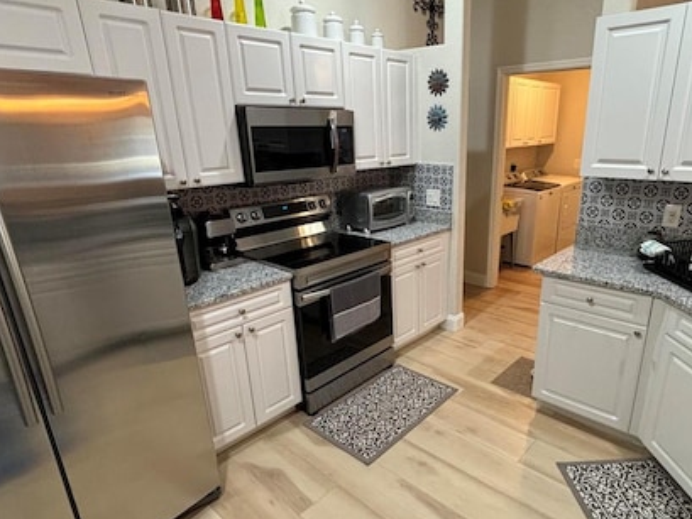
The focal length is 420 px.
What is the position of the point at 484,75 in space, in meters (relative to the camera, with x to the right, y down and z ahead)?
(1.35, -1.74, 3.95)

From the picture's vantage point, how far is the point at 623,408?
196 cm

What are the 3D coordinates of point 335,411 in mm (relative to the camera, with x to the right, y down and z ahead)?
(-39, 932, 2543)

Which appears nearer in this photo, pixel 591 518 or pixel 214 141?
pixel 591 518

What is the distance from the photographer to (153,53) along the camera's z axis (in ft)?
6.76

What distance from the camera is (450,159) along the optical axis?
3113 mm

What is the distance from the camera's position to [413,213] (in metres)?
3.39

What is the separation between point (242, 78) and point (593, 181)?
81.3 inches

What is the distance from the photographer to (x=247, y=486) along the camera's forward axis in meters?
2.09

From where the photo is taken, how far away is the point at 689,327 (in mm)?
1598

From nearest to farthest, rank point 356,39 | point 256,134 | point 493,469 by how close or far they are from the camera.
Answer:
1. point 493,469
2. point 256,134
3. point 356,39

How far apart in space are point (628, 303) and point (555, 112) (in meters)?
4.26

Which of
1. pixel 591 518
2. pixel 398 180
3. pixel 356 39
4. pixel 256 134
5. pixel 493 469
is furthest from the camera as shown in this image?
pixel 398 180

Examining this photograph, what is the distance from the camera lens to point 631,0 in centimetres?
205

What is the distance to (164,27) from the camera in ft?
6.82

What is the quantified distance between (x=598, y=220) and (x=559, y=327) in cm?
74

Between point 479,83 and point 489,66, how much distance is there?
0.17 meters

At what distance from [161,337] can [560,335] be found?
6.28 ft

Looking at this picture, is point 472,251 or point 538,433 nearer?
point 538,433

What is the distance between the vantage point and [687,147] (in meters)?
1.85

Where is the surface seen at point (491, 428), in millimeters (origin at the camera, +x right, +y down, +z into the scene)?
(852, 980, 2289)

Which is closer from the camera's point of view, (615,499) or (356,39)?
(615,499)

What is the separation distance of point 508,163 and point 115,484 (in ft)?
16.6
